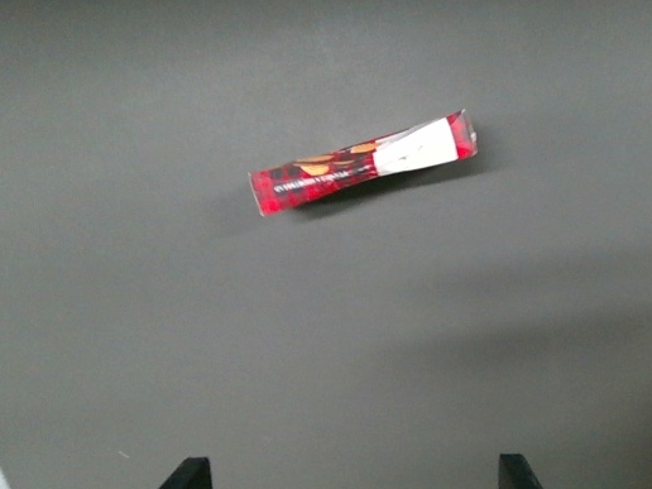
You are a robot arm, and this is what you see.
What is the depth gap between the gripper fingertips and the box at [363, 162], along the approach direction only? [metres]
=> around 0.306m
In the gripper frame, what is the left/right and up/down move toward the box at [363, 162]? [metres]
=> left by 0.009m; up by 0.131m
